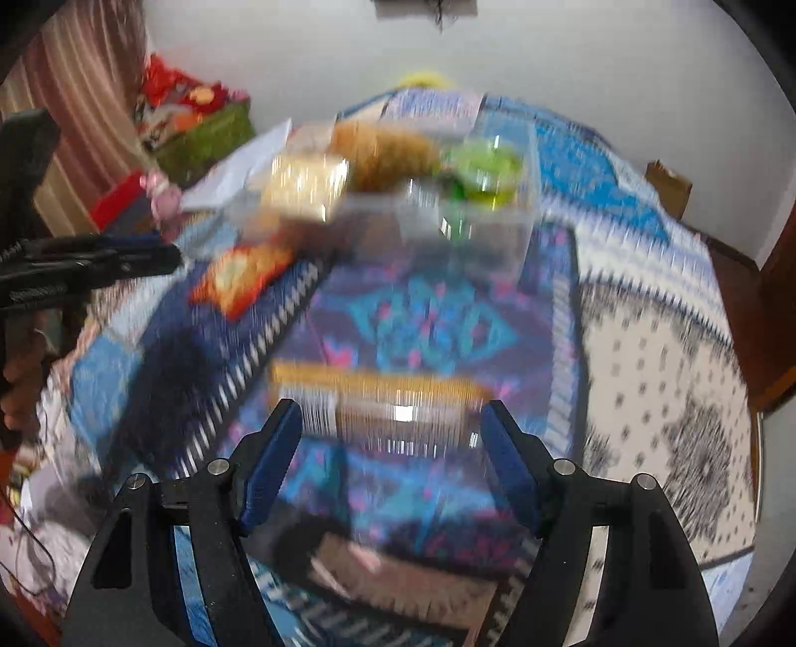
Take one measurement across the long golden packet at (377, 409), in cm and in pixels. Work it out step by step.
True size ≈ 3.8 cm
Endpoints: (373, 450), (381, 373)
Size in the image = √((381 − 373)² + (450 − 373)²) = 77 px
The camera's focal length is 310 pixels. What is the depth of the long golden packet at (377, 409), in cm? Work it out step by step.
Depth = focal length × true size / size in the image = 310 × 3.8 / 77 = 15.3 cm
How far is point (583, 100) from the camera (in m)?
0.796
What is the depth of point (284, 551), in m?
0.118
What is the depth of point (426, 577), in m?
0.106
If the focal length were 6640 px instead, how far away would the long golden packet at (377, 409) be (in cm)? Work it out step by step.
Depth = focal length × true size / size in the image = 6640 × 3.8 / 77 = 327.7 cm
